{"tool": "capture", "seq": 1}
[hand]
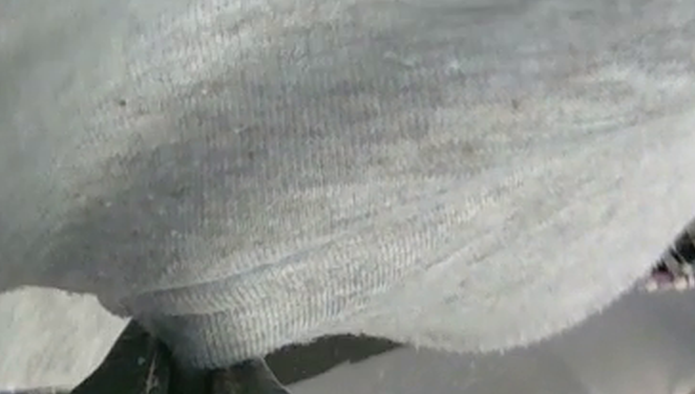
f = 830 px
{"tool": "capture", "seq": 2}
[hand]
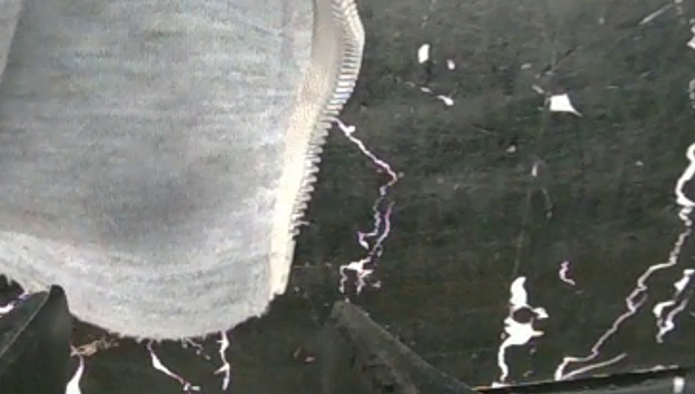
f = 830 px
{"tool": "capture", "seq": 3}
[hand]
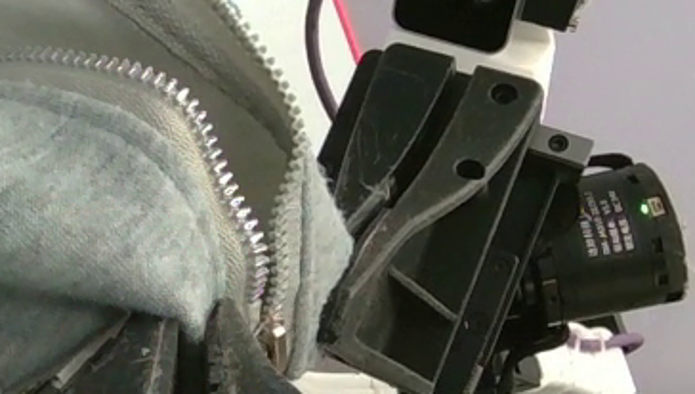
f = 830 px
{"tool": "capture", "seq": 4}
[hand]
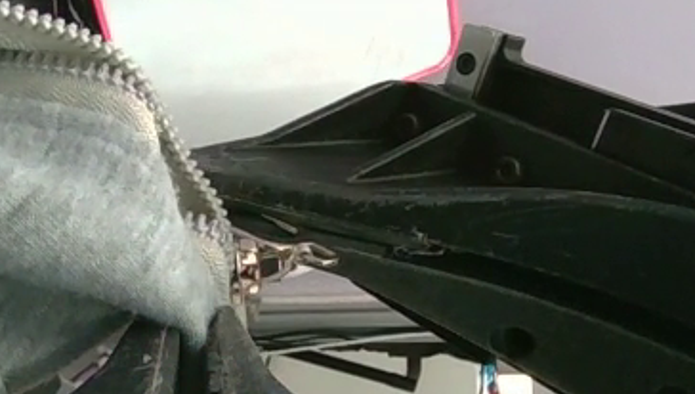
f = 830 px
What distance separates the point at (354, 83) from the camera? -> 0.694 meters.
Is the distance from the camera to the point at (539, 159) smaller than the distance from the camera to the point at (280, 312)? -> Yes.
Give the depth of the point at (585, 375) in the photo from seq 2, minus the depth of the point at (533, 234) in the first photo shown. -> 0.089 meters.
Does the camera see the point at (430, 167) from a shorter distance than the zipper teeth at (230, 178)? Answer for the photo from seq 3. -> No.
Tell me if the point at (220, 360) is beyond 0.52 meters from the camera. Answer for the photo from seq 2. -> No.
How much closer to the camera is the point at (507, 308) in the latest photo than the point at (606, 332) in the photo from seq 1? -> 0.433 meters.
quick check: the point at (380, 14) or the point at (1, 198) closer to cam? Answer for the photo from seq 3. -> The point at (1, 198).
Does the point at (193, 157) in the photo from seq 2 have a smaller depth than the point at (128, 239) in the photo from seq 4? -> No.
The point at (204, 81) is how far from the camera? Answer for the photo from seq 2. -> 0.140 meters.
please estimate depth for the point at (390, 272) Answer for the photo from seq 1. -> 0.148 meters.
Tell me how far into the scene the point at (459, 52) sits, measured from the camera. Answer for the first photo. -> 0.144 meters.
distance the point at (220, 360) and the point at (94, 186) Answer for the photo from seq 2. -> 0.090 meters.
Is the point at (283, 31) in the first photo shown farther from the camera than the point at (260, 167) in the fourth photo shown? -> No.
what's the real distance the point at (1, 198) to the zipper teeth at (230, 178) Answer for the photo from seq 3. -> 0.042 meters.
